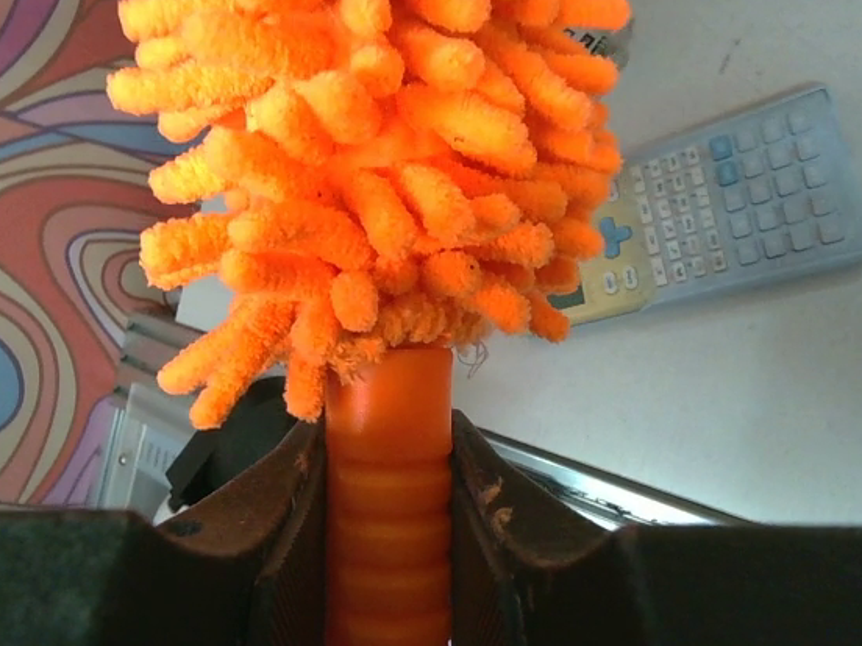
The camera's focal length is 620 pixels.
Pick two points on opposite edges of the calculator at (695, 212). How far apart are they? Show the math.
Real span: about 8.1 cm
Edge pixels: (673, 137), (720, 292)
Span in the image = sqrt((720 - 673)^2 + (292 - 137)^2) = 162 px
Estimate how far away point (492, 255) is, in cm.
10.6
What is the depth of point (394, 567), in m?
0.109
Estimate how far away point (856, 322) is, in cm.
26.7
